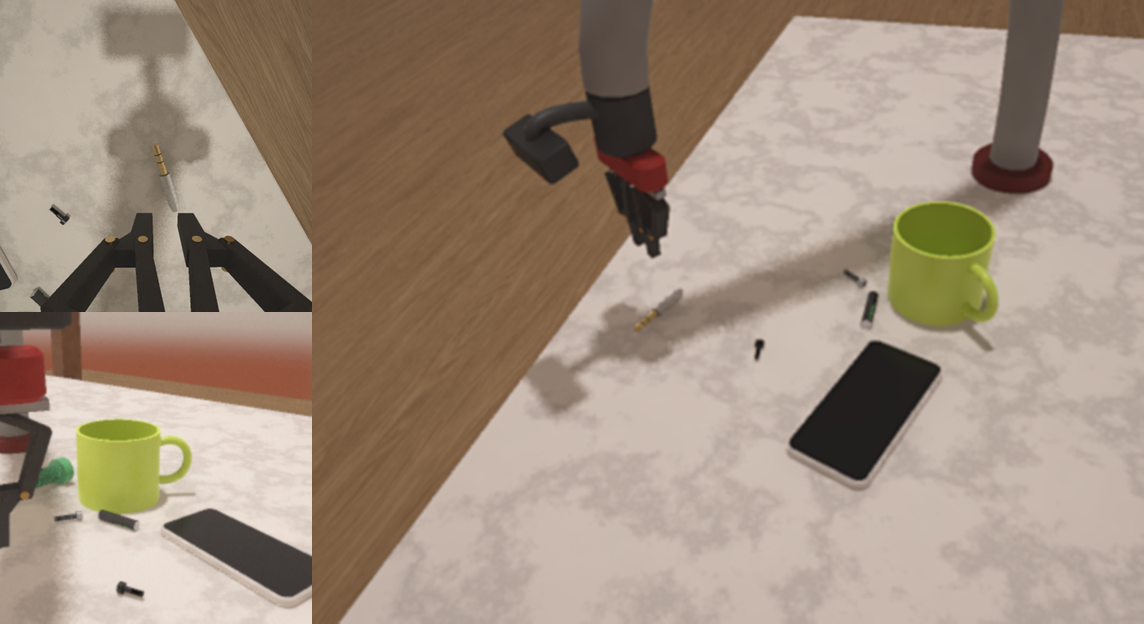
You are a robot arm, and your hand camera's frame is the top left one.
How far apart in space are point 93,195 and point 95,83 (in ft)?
0.351

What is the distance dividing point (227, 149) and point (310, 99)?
37.40 inches

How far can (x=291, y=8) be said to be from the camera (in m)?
0.847

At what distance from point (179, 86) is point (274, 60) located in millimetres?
890

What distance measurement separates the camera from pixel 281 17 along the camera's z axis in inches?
33.62

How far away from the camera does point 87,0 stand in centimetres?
17.6

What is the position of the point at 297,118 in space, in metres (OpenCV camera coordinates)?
(0.595, -0.157, 0.956)

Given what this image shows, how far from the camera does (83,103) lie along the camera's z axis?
0.196 metres

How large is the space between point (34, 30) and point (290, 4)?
100.5 centimetres

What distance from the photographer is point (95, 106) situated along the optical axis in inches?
7.77

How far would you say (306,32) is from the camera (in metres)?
0.868

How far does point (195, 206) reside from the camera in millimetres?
224

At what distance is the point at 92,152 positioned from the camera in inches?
8.22

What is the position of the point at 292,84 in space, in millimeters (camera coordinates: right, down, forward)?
(553, -290, 919)

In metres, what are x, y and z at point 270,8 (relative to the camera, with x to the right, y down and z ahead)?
(0.425, -0.552, 0.845)

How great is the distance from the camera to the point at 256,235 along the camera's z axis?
0.766ft

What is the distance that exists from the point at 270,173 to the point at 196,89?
0.107 m
